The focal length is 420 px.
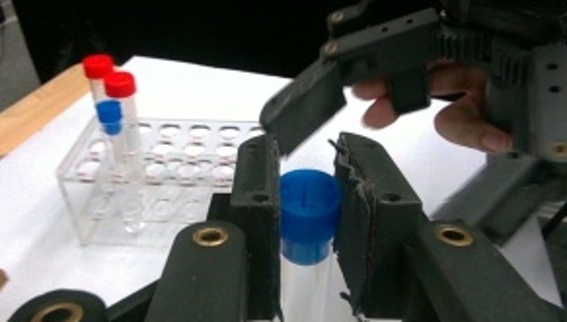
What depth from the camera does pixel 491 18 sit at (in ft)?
0.540

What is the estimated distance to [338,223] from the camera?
90 mm

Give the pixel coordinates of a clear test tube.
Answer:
[308, 215]

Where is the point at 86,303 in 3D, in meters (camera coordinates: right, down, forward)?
(-0.028, 0.020, 0.058)

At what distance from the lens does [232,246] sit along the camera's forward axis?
2.52 inches

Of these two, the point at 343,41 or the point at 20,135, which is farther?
the point at 20,135

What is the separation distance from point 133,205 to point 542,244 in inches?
12.78

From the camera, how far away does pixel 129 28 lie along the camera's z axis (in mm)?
1333

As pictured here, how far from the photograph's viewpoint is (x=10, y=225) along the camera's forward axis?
0.340 m

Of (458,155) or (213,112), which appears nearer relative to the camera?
(458,155)

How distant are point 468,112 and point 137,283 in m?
0.245

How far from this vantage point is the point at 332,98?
0.614ft

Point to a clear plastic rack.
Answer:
[166,164]

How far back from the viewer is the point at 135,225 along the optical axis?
0.320 meters

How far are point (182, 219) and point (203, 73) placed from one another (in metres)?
0.297

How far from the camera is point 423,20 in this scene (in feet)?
0.588

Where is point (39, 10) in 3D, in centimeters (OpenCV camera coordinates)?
(-77.5, -47.7, 129.6)

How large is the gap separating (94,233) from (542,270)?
345mm

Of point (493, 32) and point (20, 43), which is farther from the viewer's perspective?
point (20, 43)
